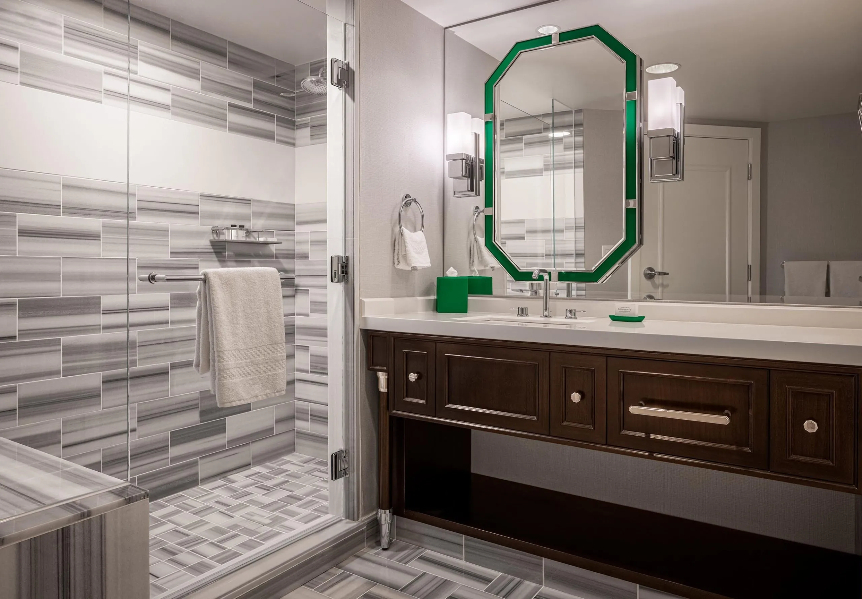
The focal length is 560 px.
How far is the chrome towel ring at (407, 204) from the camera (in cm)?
246.5
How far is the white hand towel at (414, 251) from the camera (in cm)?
239.8
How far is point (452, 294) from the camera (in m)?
2.51
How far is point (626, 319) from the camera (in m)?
2.00
